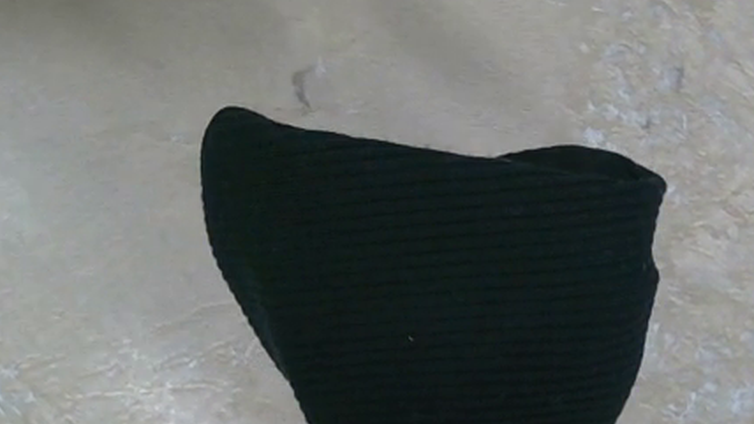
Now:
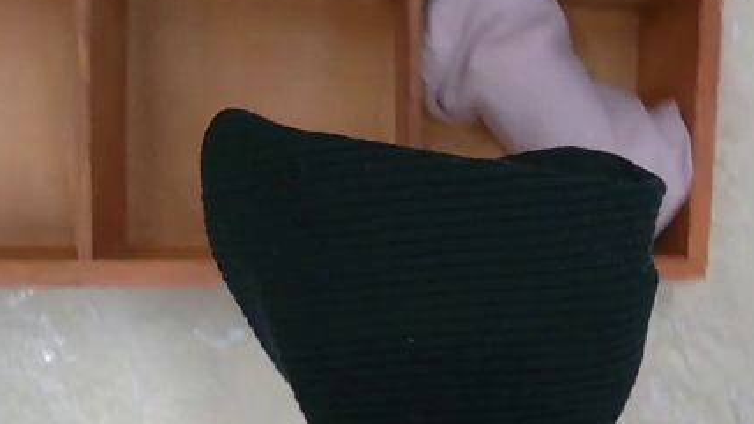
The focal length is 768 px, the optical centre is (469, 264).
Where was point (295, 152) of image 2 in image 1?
on the gripper
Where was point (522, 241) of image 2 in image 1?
moved
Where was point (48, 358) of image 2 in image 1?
[23, 198]
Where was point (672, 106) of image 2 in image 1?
out of view
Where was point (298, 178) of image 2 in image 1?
on the gripper
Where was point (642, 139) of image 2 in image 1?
out of view
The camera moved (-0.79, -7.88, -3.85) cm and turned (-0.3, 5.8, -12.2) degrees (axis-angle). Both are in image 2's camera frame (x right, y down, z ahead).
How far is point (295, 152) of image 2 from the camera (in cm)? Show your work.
Same point in image 1: it moves with the camera, so can't triangulate
Depth ~ 10.2 cm
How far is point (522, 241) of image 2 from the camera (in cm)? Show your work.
Same point in image 1: it moved, so can't triangulate
Depth ~ 9.8 cm
